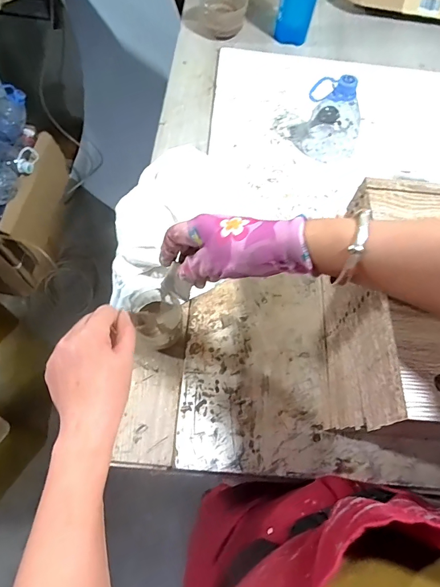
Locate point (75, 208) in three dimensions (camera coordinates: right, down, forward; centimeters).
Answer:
(-69.7, -40.8, 175.5)

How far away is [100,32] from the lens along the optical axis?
1.29m

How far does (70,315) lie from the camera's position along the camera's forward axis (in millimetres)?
1495

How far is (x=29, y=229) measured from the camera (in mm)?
1135

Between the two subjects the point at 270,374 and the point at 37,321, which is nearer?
the point at 270,374

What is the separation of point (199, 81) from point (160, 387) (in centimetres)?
63.8

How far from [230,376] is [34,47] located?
1519mm

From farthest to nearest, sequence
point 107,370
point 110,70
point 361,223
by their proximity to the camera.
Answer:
point 110,70 → point 107,370 → point 361,223

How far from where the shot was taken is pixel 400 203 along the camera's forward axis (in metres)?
0.35

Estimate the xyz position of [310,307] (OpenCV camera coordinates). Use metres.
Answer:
(0.132, 0.020, 0.527)

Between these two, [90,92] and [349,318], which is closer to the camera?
[349,318]

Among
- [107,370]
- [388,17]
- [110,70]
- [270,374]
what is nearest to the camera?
[107,370]

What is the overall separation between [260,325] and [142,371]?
0.17 metres

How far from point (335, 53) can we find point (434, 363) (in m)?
0.84

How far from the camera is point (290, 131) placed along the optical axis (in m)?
0.70

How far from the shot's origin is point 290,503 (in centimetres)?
37.0

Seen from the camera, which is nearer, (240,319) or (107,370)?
(107,370)

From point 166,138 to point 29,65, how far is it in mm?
1112

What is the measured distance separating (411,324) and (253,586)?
0.22m

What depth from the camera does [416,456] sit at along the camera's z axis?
447 millimetres

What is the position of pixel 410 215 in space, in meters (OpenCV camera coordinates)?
(0.179, -0.074, 0.341)

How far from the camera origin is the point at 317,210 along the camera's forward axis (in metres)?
0.62

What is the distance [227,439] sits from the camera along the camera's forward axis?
43.8 centimetres
